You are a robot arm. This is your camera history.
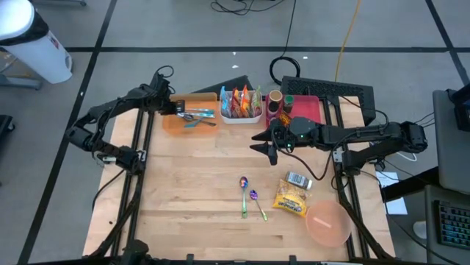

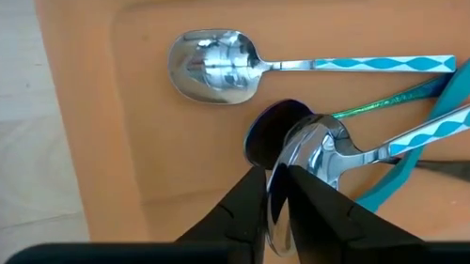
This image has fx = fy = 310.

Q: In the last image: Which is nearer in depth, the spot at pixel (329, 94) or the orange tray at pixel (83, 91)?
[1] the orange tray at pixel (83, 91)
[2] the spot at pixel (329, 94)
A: 1
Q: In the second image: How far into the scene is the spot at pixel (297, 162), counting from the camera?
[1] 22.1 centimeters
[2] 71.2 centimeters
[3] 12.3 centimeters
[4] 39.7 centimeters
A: 3
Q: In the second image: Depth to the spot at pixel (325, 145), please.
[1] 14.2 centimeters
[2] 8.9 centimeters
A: 1
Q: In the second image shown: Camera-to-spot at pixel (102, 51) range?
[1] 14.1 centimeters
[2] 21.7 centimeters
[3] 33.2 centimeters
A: 1
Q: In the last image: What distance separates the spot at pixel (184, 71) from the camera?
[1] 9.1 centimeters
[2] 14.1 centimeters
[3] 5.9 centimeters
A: 2
